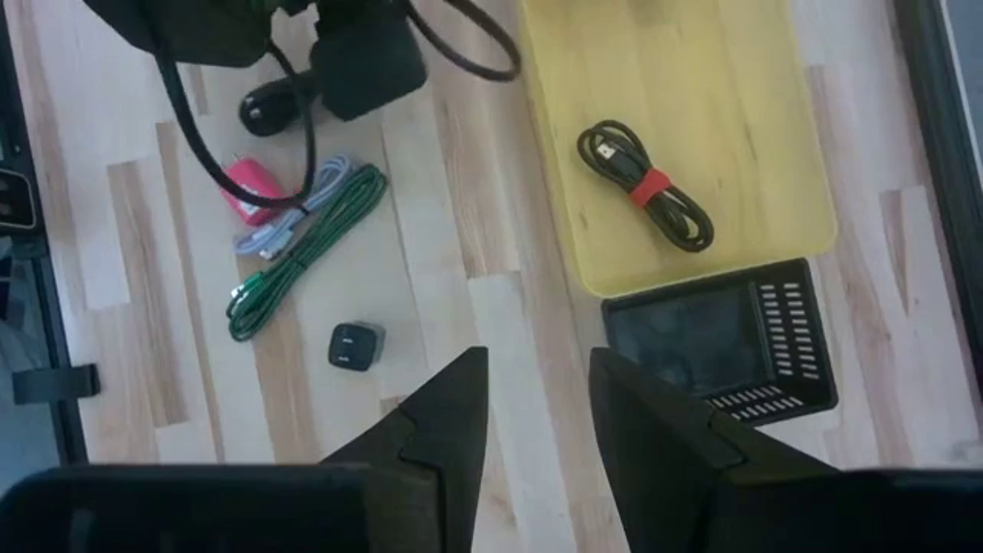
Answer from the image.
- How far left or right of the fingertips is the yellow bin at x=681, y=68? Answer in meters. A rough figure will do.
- 0.15 m right
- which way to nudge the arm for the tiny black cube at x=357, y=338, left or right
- left
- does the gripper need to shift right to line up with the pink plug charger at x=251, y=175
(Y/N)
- N
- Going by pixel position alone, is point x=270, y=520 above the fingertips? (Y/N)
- N
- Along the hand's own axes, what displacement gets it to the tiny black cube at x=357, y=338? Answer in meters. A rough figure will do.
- 0.11 m left, 0.11 m down, 0.22 m forward
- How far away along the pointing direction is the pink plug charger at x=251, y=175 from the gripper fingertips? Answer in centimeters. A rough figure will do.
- 27 cm
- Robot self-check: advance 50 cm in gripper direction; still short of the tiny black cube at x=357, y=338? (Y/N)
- N
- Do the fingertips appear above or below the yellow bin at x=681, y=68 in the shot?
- below
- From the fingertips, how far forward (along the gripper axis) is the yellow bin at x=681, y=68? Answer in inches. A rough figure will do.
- 14 in
